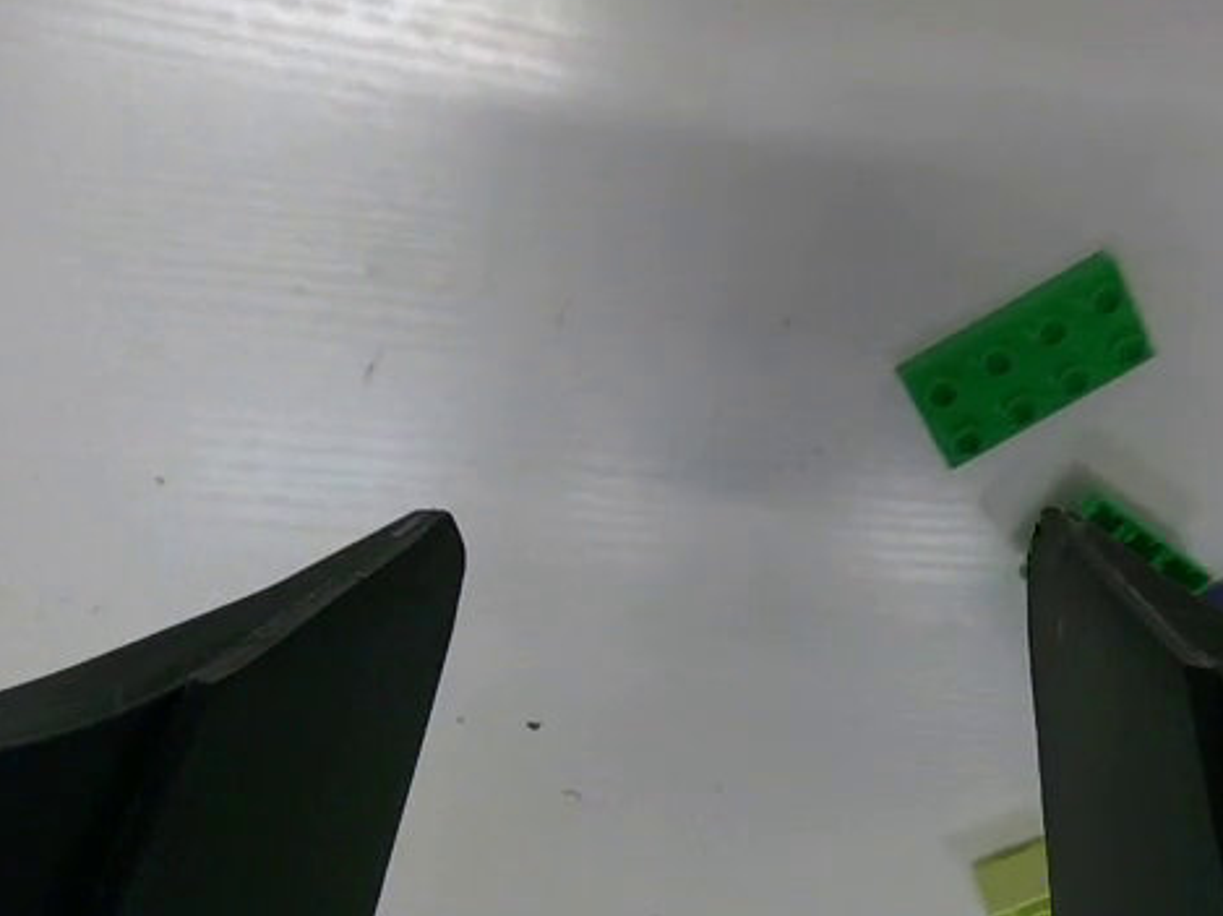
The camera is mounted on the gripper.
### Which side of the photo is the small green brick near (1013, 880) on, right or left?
right

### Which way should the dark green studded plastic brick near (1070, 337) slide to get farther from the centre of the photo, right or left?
right

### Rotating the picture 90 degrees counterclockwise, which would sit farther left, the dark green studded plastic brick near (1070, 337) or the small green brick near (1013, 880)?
the dark green studded plastic brick

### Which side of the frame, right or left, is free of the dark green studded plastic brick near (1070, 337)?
left

